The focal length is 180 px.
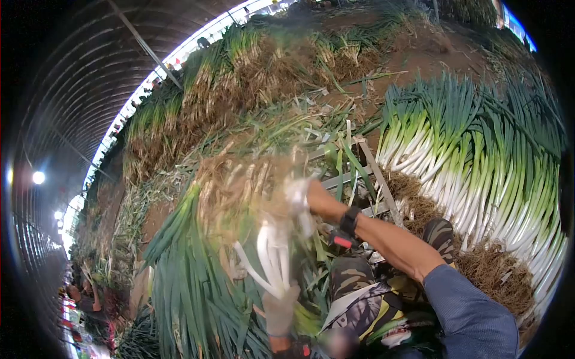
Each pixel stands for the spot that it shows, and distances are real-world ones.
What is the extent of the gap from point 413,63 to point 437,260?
191.9 cm

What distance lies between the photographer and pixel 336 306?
1.263ft

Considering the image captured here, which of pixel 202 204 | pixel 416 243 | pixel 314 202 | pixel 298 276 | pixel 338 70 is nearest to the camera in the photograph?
pixel 416 243

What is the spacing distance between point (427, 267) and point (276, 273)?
29.7cm

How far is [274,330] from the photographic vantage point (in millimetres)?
310

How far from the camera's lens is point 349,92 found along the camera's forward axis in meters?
1.323

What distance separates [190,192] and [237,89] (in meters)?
1.292

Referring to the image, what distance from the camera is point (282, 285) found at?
35.8 cm

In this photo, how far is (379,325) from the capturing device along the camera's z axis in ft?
1.139

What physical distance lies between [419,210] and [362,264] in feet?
1.298

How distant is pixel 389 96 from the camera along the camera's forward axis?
3.383 feet

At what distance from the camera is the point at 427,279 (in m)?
0.222

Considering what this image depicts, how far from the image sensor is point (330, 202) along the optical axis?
377mm

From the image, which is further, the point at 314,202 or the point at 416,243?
the point at 314,202

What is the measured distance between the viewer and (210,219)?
672 mm

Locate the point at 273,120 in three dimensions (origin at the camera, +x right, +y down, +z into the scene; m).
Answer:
(-0.162, -0.566, 1.405)

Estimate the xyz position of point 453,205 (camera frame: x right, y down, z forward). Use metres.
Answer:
(0.589, 0.054, 0.490)

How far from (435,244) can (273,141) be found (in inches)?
42.33

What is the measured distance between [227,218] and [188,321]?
0.423m

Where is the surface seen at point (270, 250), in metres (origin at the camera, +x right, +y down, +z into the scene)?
(-0.049, 0.120, 0.361)

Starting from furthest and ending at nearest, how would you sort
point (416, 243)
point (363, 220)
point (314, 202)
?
point (314, 202), point (363, 220), point (416, 243)

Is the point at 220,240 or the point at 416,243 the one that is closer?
the point at 416,243
